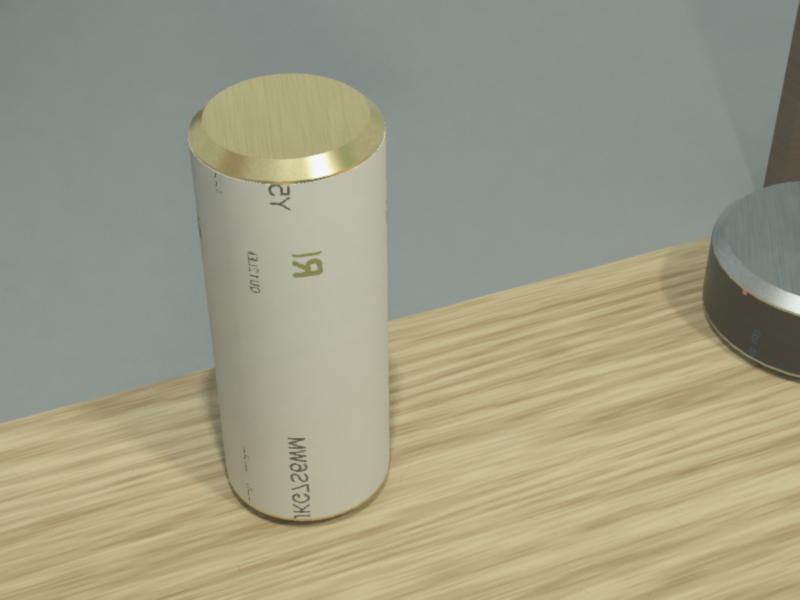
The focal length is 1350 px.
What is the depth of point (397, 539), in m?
0.42
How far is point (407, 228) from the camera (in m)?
1.73
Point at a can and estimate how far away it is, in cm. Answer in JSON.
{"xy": [296, 289], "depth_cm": 36.6}
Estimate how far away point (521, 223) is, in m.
1.74
